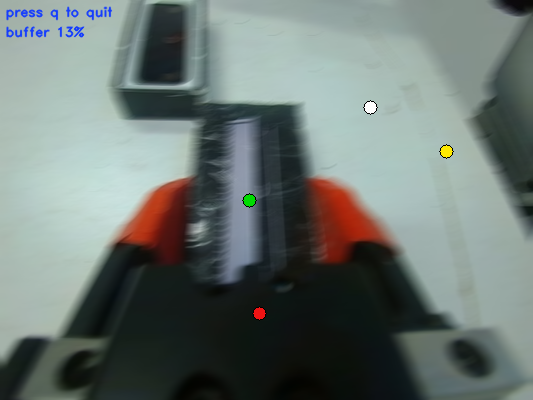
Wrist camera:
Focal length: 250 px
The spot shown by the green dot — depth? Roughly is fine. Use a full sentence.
Relative to the camera, the spot shown by the green dot sits at a depth of 11 cm.
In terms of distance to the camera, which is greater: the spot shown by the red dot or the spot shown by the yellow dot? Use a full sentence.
Ranking the spot shown by the red dot and the spot shown by the yellow dot by depth, the farther comes out as the spot shown by the yellow dot.
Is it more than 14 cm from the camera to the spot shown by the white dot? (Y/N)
Y
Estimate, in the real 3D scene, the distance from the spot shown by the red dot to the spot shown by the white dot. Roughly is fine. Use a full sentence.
distance from the spot shown by the red dot to the spot shown by the white dot is roughly 18 cm
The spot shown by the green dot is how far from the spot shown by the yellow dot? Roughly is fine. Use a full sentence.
The spot shown by the yellow dot and the spot shown by the green dot are 15 cm apart.
